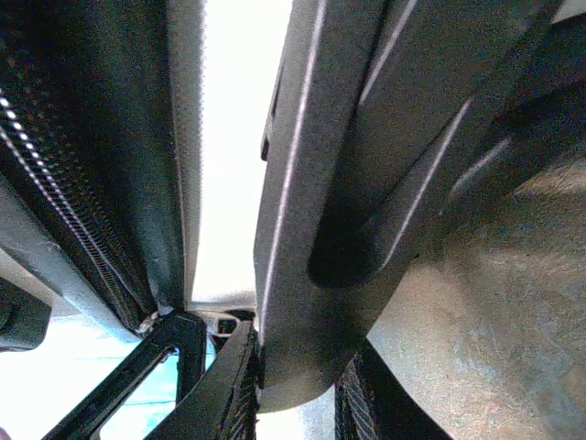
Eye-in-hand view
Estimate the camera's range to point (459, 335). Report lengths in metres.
0.116 metres
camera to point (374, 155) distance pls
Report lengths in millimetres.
51 millimetres
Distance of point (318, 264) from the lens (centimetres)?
6.2 centimetres
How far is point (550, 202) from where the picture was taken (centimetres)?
8.7 centimetres
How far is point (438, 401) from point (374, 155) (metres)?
0.111 metres
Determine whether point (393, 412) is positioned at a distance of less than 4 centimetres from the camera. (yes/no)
No
